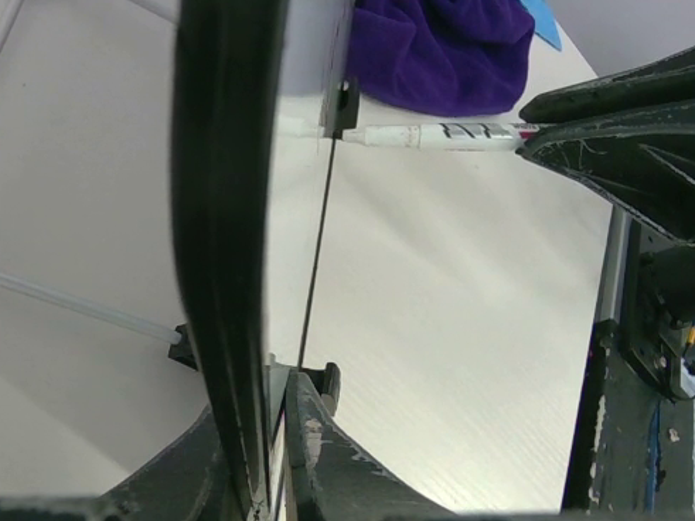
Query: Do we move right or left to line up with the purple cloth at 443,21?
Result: right
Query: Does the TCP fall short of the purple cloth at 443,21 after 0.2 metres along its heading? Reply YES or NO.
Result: YES
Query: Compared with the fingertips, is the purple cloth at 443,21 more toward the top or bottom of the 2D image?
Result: top
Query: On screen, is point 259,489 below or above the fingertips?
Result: below
